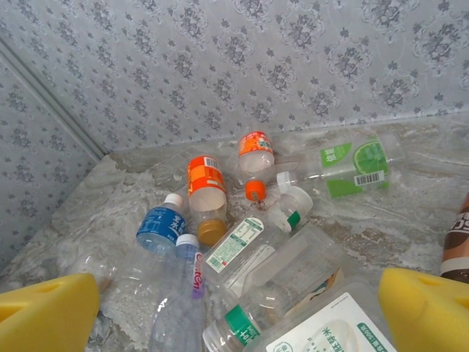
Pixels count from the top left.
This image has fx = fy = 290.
What does the white label at (248, 230) measure lengthwise? about 0.077 metres
Please report the distance between the lens and the brown-labelled bottle at (455, 263). about 0.240 metres
From this vantage point, how far off is the white label at (248, 230)? about 0.335 metres
